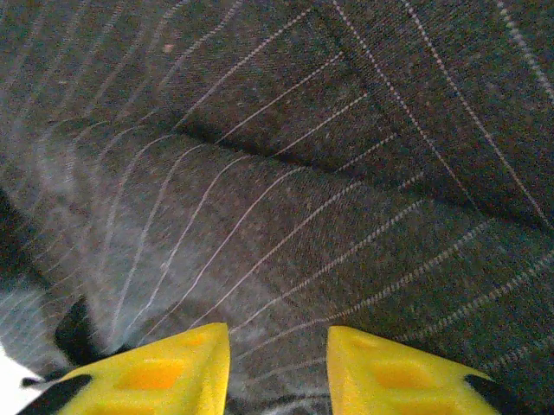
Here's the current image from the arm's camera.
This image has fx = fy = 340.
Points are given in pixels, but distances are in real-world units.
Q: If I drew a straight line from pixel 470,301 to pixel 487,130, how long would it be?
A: 36 millimetres.
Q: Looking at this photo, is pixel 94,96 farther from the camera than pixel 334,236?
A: Yes.
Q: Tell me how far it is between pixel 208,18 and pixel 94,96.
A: 73 millimetres.
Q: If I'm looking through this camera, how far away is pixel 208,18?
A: 96 millimetres.
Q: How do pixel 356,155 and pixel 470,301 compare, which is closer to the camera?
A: Pixel 470,301.
